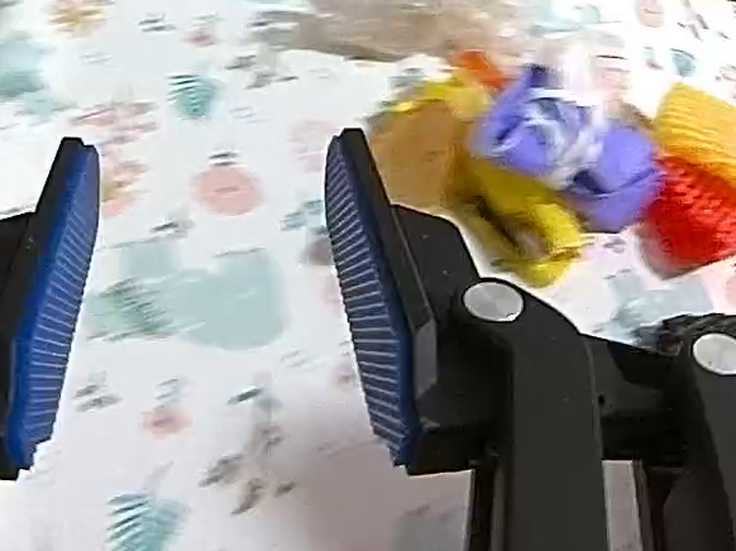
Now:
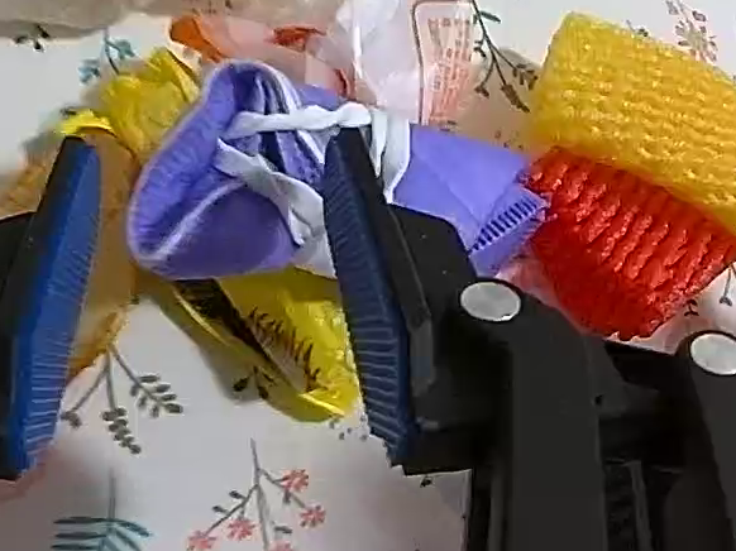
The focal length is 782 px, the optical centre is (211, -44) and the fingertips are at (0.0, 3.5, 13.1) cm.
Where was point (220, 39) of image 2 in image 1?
[495, 65]
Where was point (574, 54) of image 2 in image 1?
[679, 101]
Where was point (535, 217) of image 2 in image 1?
[658, 180]
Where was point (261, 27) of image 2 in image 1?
[514, 62]
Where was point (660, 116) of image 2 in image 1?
[730, 140]
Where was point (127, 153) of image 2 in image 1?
[441, 121]
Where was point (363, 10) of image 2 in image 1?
[574, 56]
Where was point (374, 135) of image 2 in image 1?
[590, 111]
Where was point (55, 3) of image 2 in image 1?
[388, 37]
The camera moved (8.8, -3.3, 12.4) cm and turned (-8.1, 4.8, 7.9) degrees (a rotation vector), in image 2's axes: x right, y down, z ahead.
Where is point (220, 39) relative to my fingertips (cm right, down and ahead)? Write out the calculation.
Same point in image 1: (495, 65)
Lens distortion: too large to triangulate
Depth by eye: about 18.1 cm
Right of the camera = (x - centre x) * depth / focal length = (220 - 211) * 18.1 / 782 = 0.2 cm
Down from the camera = (y - centre y) * depth / focal length = (39 - (-44)) * 18.1 / 782 = 1.9 cm
Offset = (right, down, depth) - fingertips = (0.2, 1.9, 18.1) - (0.0, 3.5, 13.1) = (0.2, -1.6, 5.0) cm
Between the fingers? no
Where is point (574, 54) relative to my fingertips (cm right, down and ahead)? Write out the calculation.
Same point in image 1: (679, 101)
Lens distortion: too large to triangulate
Depth by eye: about 19.5 cm
Right of the camera: about 9.9 cm
Down from the camera: about 2.7 cm
Offset = (right, down, depth) - fingertips = (9.9, 2.7, 19.5) - (0.0, 3.5, 13.1) = (9.9, -0.8, 6.4) cm
Between the fingers? no
